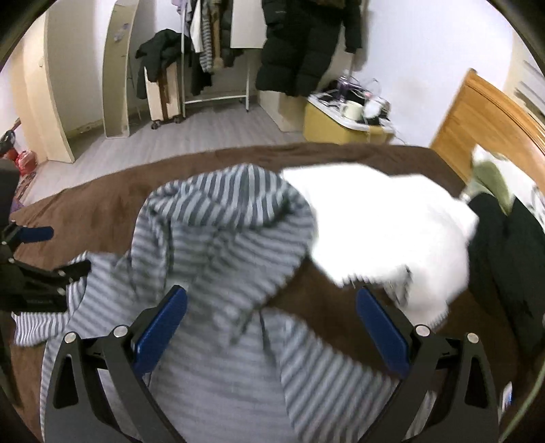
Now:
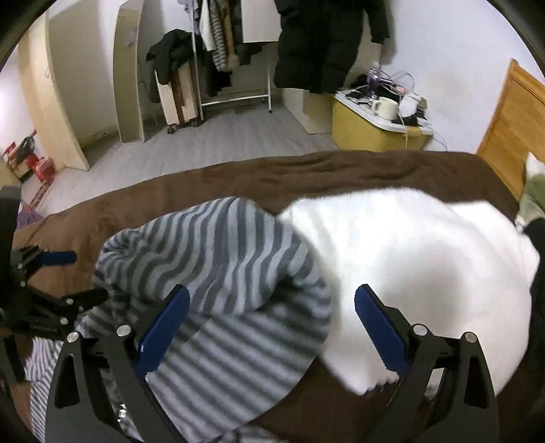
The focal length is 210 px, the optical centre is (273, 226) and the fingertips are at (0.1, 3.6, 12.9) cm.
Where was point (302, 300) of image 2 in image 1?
[295, 220]
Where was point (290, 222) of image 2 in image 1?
[284, 179]
